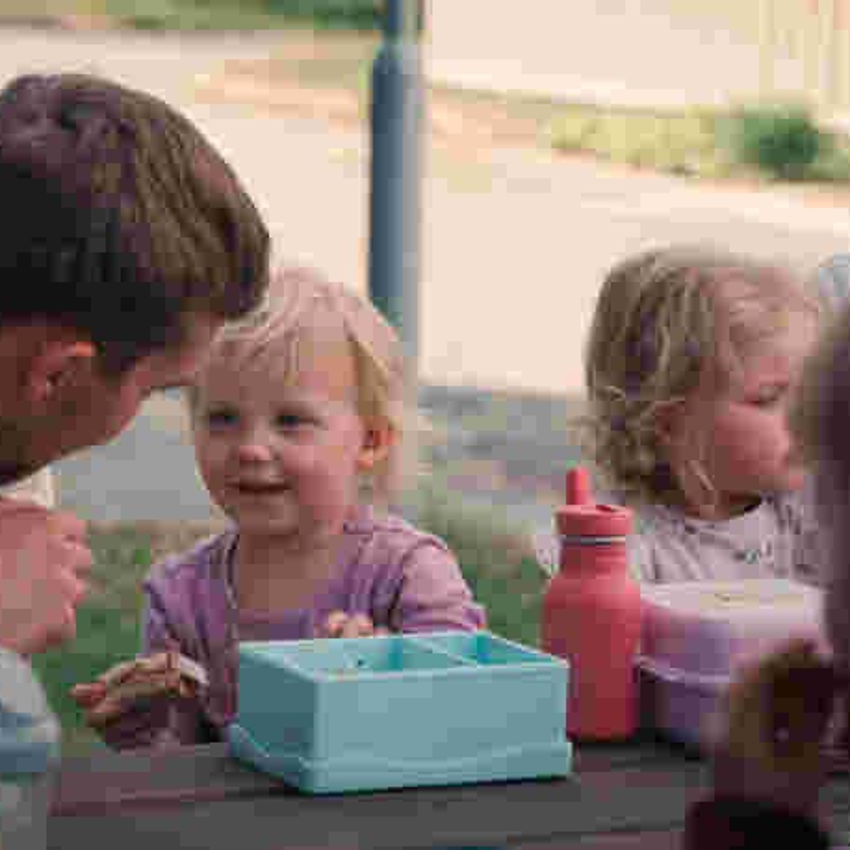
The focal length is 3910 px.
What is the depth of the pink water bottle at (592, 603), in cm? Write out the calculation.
Endpoints: (587, 470), (569, 734)
True size ≈ 18.6 cm
Size in pixels = √((587 − 569)² + (734 − 470)²) = 265 px
Distance from the camera = focal length × true size / size in pixels = 3910 × 18.6 / 265 = 274.4 cm
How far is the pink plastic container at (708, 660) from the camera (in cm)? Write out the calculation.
Endpoints: (643, 635), (822, 635)
True size ≈ 12.5 cm
Size in pixels = 822 − 643 = 179 px
Distance from the camera = focal length × true size / size in pixels = 3910 × 12.5 / 179 = 273.0 cm
